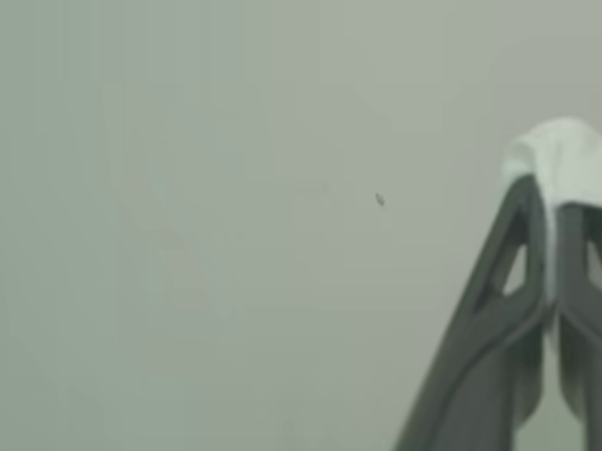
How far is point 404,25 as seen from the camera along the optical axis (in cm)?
43.2

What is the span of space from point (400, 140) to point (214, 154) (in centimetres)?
10.4

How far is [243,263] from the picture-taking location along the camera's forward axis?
18.07 inches

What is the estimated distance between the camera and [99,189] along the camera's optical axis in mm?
448

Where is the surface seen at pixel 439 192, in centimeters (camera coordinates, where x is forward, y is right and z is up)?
(45.4, 8.3, 2.0)

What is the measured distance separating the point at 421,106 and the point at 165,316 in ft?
0.619

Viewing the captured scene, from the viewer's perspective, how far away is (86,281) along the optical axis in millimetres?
458

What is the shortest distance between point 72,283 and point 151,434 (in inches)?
3.90

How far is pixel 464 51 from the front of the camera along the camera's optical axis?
17.18 inches

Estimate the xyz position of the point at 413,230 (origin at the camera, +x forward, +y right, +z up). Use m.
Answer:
(0.459, 0.068, -0.004)

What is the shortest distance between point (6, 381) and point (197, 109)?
179mm

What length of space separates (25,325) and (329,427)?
6.98 inches

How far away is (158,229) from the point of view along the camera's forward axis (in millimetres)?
453

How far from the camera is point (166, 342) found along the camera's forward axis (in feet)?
1.532

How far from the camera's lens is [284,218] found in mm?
454

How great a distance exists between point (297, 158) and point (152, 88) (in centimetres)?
8.4

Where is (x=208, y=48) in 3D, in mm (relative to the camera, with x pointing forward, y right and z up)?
(433, -48, 97)

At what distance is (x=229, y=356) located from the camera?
1.541 ft
